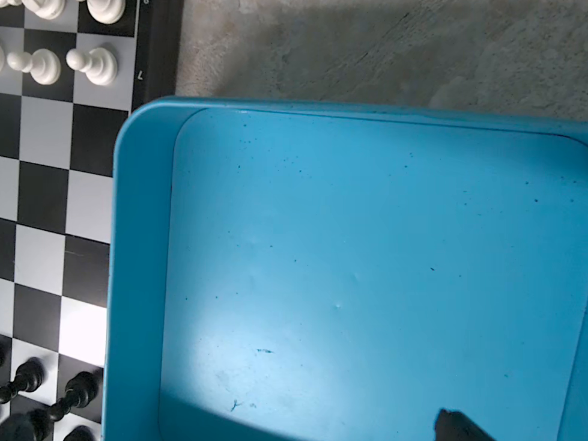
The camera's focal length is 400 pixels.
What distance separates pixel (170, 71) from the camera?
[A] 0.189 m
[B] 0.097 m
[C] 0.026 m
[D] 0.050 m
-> [A] 0.189 m
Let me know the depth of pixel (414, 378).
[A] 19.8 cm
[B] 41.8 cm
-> [A] 19.8 cm
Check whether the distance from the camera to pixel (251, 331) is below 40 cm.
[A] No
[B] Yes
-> [B] Yes
